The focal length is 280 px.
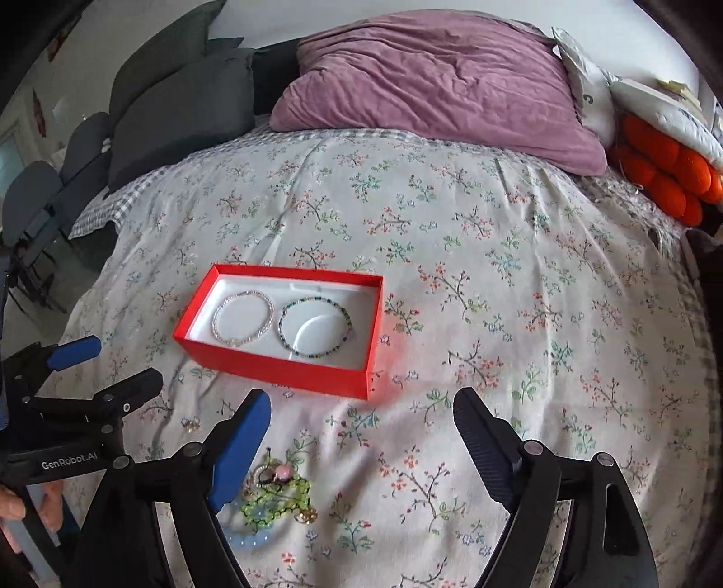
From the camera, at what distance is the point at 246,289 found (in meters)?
0.26

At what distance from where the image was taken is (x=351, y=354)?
0.718 feet

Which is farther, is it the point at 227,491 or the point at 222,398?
the point at 222,398

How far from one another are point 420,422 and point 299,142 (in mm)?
527

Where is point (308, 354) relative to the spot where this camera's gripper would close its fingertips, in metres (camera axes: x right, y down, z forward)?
(-0.045, -0.007, 0.094)

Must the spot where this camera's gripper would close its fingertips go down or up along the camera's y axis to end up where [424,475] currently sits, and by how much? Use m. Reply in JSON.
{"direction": "down", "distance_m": 0.084}

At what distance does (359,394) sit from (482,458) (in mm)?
147

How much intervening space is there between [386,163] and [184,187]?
0.43 m

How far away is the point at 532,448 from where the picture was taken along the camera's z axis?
6.8 centimetres

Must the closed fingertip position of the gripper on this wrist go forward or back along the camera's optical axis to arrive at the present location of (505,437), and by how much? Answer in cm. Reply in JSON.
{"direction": "back", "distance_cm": 5.2}

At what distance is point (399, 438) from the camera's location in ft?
0.67

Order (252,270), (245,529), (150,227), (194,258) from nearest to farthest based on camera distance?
(245,529), (252,270), (194,258), (150,227)

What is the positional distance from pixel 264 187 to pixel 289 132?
0.30 meters

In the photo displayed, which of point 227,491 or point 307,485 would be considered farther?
point 307,485

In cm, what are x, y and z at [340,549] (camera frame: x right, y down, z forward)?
(-1.7, 17.5, 15.7)

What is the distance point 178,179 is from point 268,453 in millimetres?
627

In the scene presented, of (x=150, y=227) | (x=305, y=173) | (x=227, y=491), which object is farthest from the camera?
(x=150, y=227)

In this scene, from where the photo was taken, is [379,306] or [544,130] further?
[544,130]

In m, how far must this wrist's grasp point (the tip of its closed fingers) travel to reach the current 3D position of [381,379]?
0.12

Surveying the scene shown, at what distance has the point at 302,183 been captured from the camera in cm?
37.6

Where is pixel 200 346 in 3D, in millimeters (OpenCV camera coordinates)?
(-140, 24, 211)

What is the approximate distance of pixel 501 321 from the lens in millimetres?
262

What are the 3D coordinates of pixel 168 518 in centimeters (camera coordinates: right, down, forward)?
(-18.1, 18.7, 16.0)

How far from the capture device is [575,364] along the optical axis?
0.734 feet

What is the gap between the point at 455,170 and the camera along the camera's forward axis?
14.51 inches

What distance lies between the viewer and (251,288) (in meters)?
0.26

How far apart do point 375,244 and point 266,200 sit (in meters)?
0.20
